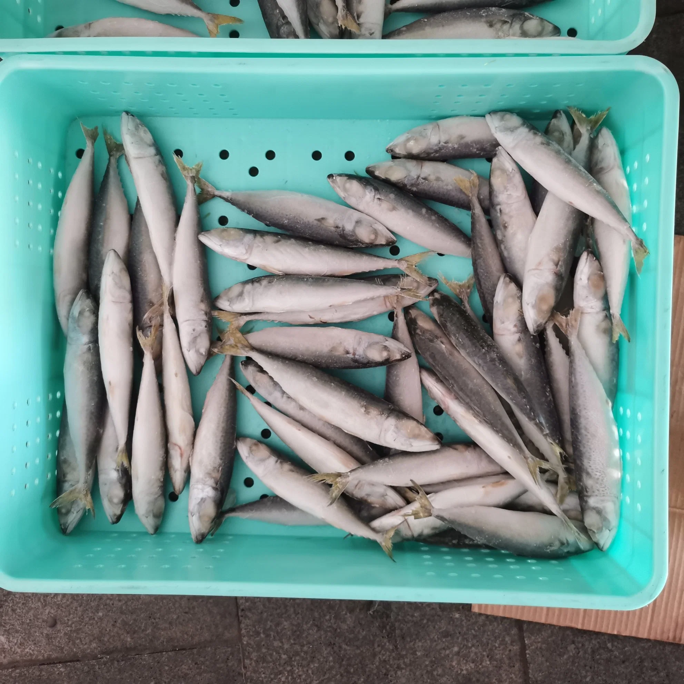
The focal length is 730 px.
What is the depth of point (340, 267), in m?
0.77
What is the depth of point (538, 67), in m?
0.71
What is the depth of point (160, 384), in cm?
80.3
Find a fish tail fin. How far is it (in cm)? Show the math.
Location: (75, 496)
Endpoints: (55, 498), (91, 498)
Apparent size = 91 - 55 = 36 px
Physical size ≈ 3.8 cm
Distance = focal length · physical size / apparent size = 730 · 3.8 / 36 = 77.1 cm
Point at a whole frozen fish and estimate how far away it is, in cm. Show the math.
Location: (594, 442)
Endpoints: (574, 309), (606, 547)
Apparent size = √((606 - 574)² + (547 - 309)²) = 240 px
Physical size ≈ 24.4 cm
Distance = focal length · physical size / apparent size = 730 · 24.4 / 240 = 74.2 cm
